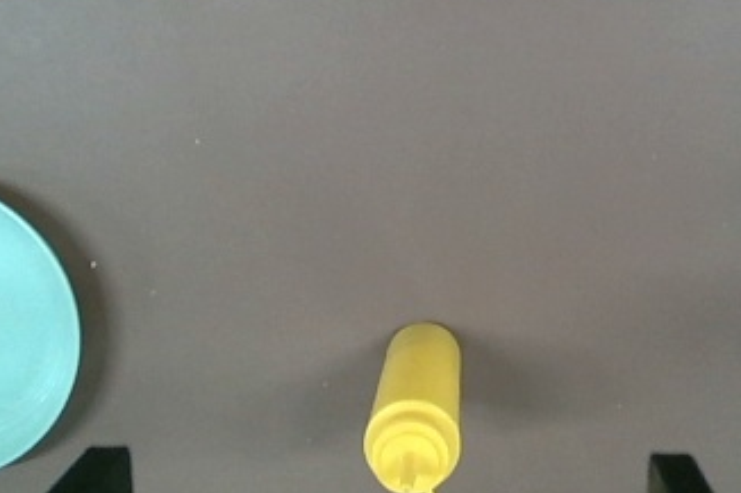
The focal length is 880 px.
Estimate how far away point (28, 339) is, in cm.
56.5
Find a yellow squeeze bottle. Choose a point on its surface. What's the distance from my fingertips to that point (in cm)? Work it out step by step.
Where the fingertips would meet: at (397, 472), depth ≈ 16.4 cm
Yellow squeeze bottle: at (412, 437), depth ≈ 42.5 cm
Forward = object depth - fingertip depth = 42.5 - 16.4 = 26.1 cm
Right of the fingertips ≈ -1.0 cm
Down from the fingertips ≈ 7.8 cm
Distance = √(forward² + right² + down²) = √(26.1² + (-1.0)² + 7.8²) = 27.3 cm
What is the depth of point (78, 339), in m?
0.552
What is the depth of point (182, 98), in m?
0.551
